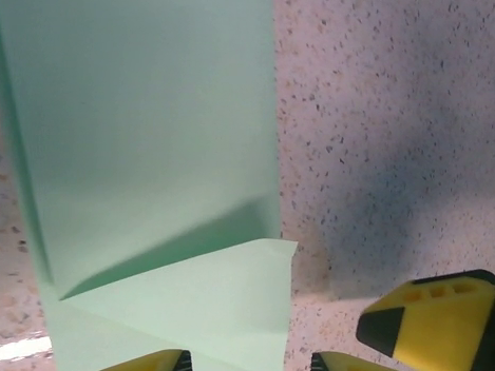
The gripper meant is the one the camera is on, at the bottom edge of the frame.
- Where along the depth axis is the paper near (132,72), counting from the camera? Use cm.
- 12.6 centimeters
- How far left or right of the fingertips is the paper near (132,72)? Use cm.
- left: 3.8 centimeters
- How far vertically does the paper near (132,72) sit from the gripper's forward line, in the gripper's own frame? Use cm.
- up: 5.6 centimeters
